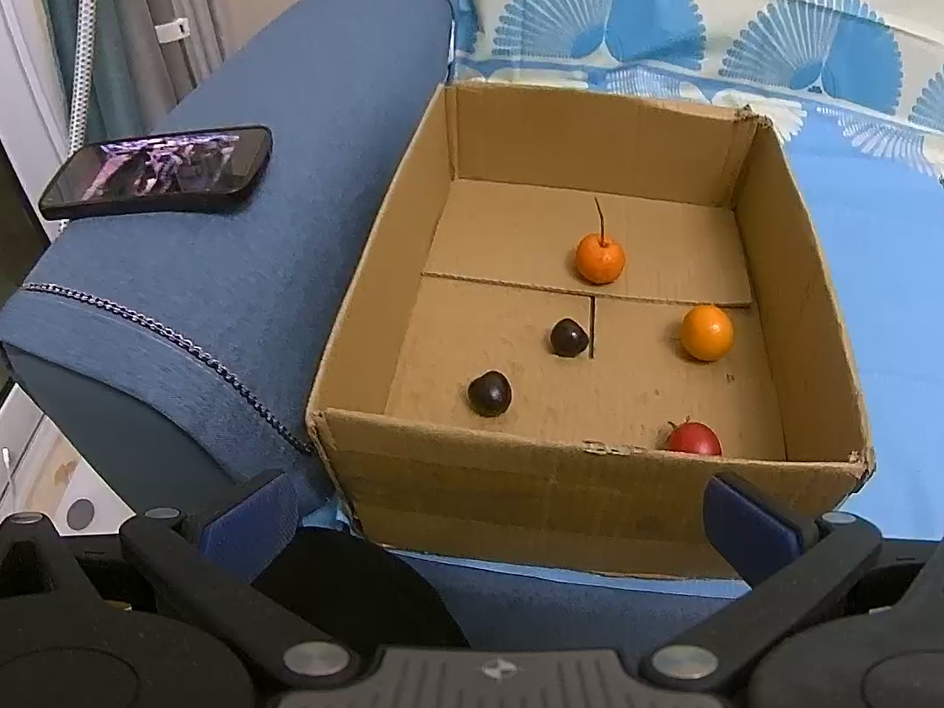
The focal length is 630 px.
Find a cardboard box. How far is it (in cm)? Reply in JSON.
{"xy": [463, 281], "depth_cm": 48.8}
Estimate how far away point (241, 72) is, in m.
0.47
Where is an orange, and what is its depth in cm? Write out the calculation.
Pixel: (706, 329)
Edges: (687, 352), (725, 313)
Span in the image = √((725 − 687)² + (352 − 313)²) = 54 px
Real span ≈ 3.8 cm
Depth = focal length × real span ÷ span in the image = 630 × 3.8 ÷ 54 = 44.3 cm
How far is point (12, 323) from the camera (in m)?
0.27
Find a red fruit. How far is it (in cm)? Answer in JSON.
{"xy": [692, 437], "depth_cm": 36.5}
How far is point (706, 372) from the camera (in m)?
0.43
